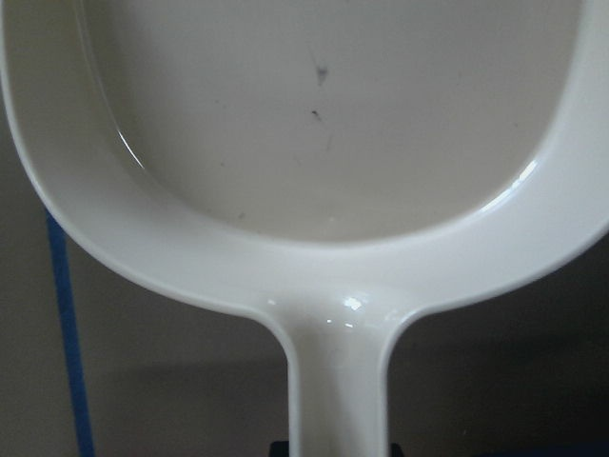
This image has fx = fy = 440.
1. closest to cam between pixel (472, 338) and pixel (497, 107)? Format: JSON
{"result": "pixel (497, 107)"}
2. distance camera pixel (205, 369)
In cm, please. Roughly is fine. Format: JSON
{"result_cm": 27}
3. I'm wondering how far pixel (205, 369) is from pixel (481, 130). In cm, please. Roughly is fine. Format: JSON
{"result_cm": 21}
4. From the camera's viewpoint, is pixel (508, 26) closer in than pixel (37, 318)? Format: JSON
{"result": true}
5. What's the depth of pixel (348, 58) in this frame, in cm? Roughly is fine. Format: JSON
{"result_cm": 18}
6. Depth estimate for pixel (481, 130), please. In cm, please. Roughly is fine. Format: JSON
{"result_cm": 18}
